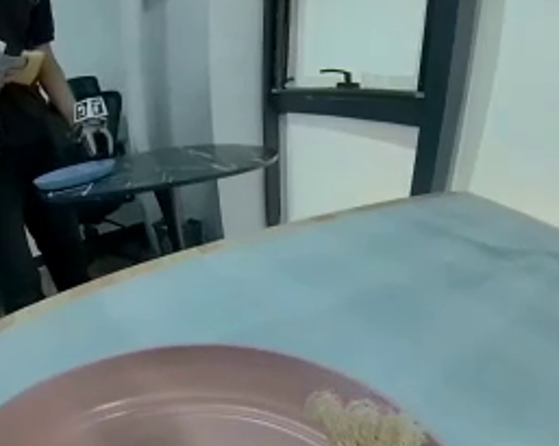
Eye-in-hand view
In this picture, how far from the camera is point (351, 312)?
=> Estimated at 24.1 centimetres.
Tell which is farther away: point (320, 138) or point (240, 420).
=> Point (320, 138).
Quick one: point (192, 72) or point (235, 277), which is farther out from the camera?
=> Point (192, 72), I'd say.
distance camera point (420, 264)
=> Maybe 31.2 centimetres.
